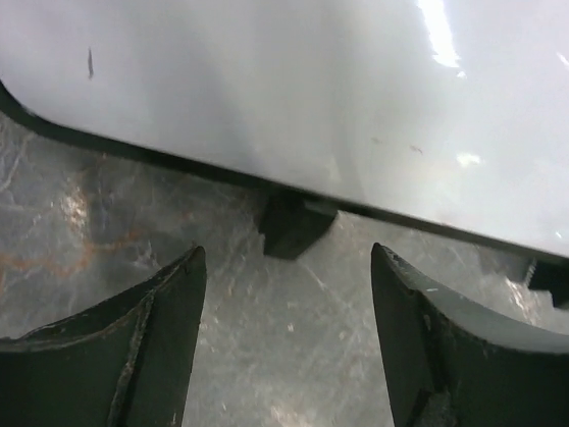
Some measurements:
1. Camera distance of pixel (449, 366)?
78 millimeters
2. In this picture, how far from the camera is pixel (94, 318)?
89 millimeters
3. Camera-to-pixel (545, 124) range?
119 millimeters
